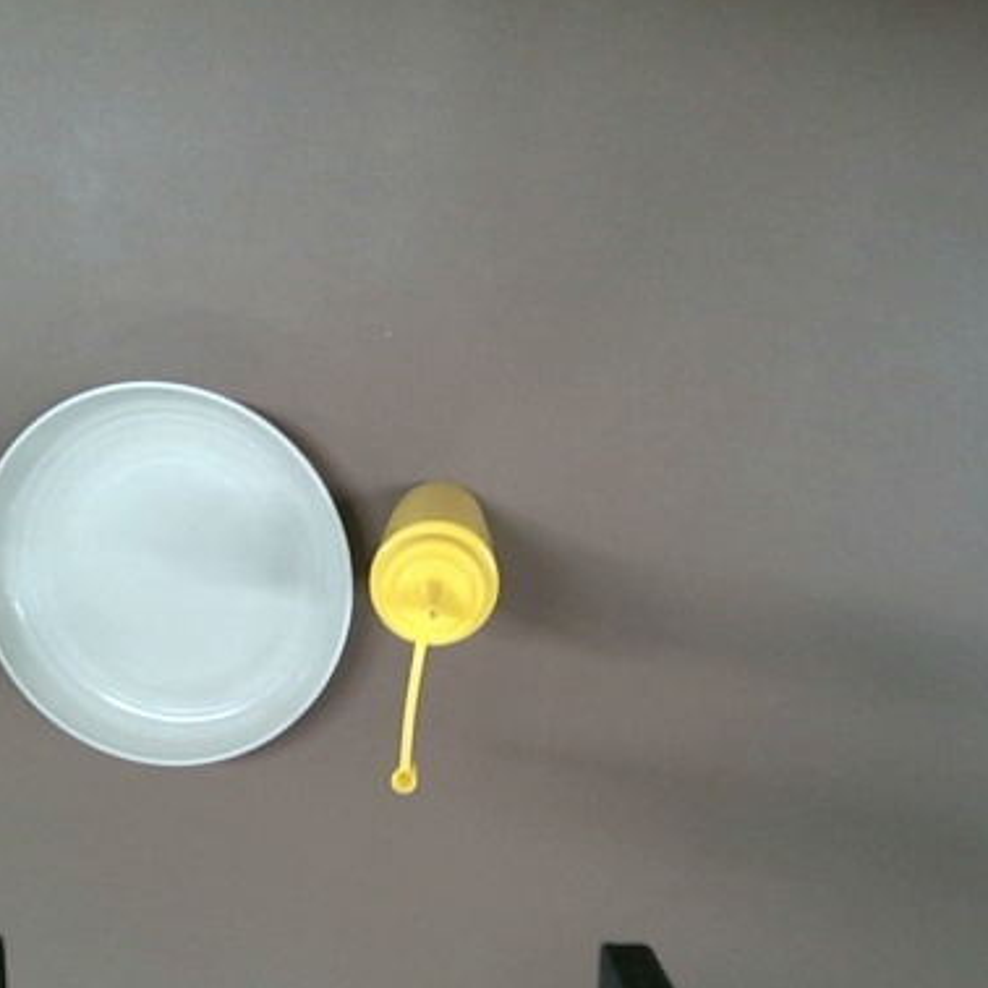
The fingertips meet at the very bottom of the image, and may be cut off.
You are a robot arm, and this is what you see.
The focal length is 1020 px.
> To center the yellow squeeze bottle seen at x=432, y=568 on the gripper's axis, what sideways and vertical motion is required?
3.2 cm to the right; 4.7 cm up
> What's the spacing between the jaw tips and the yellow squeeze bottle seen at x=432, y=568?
about 20.9 cm
